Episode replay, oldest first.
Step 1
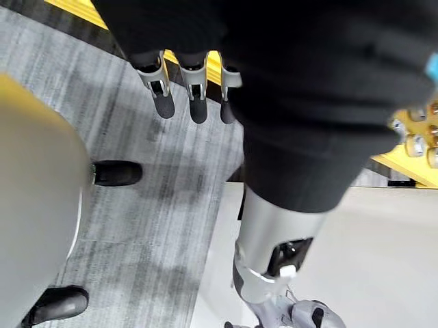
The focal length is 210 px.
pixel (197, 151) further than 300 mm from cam yes
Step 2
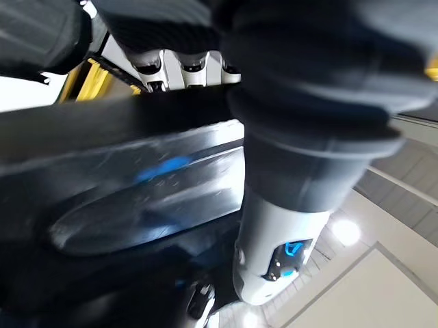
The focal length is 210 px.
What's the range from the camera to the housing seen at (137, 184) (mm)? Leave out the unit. 98
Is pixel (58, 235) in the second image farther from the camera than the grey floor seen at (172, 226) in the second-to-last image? no
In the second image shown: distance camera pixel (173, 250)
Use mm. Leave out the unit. 127
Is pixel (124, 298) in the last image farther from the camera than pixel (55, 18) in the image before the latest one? no
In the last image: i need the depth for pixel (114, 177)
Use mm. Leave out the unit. 86
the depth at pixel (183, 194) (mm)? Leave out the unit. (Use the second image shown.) 126
